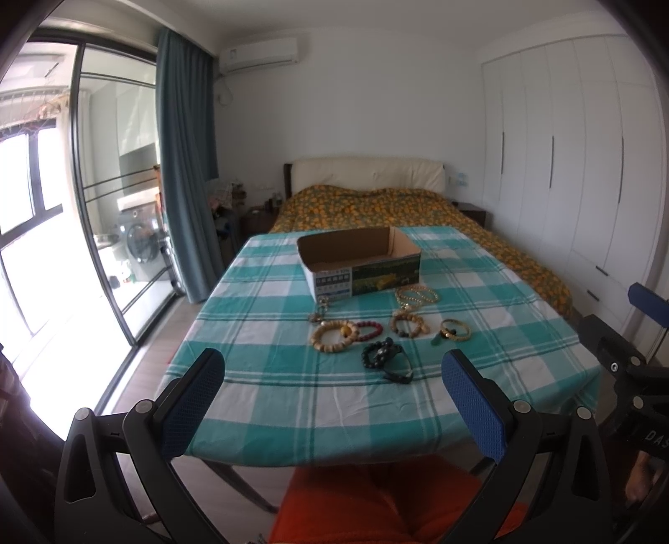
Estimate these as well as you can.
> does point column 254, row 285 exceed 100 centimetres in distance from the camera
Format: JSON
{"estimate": false}
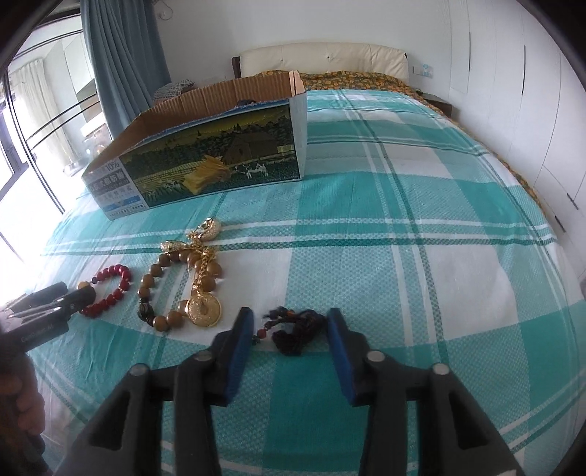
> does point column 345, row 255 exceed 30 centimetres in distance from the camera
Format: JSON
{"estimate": false}
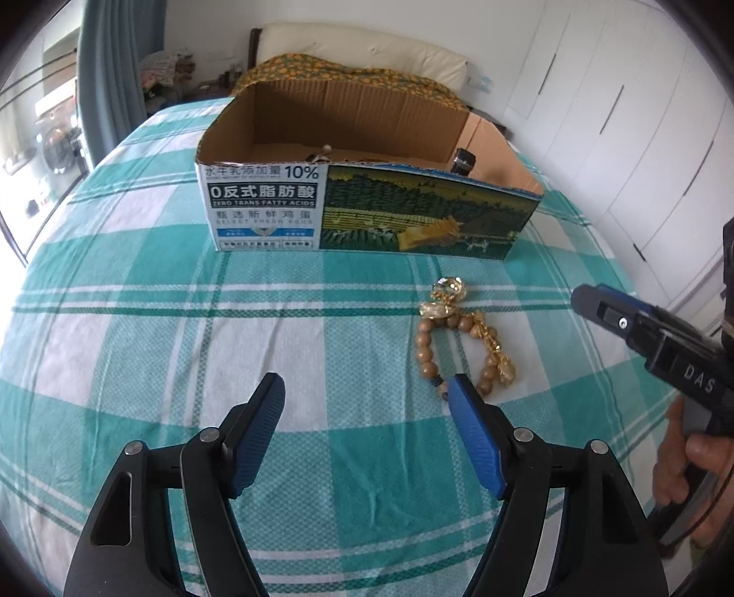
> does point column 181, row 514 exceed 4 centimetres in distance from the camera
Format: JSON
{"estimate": true}
